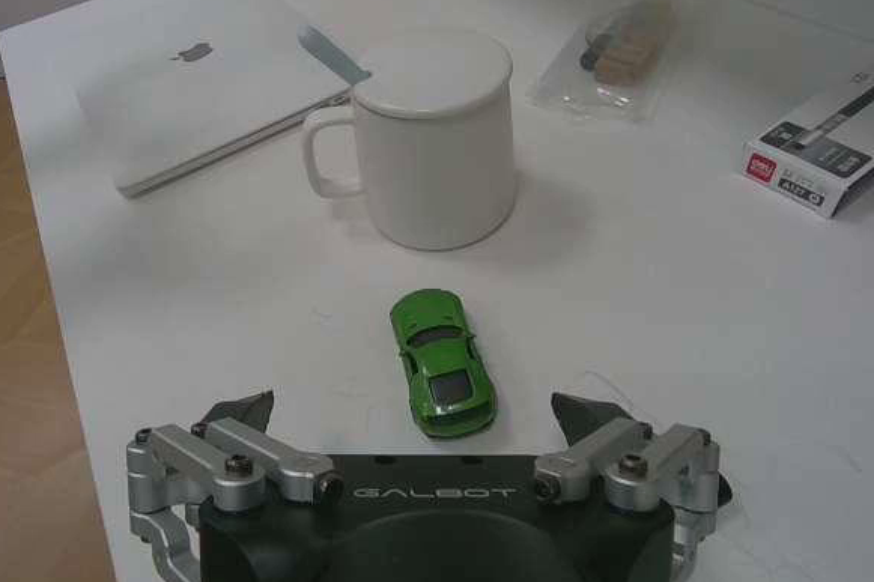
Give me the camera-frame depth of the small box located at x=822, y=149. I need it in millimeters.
326 mm.
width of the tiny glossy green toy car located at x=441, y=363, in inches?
1.4 in.
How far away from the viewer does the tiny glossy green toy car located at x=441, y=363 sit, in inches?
10.5 in.
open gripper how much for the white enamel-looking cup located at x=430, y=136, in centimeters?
11.4 cm.
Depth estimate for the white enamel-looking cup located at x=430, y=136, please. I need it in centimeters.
28.9 cm.
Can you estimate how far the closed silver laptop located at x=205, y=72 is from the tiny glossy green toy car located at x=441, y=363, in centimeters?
36.8 cm.
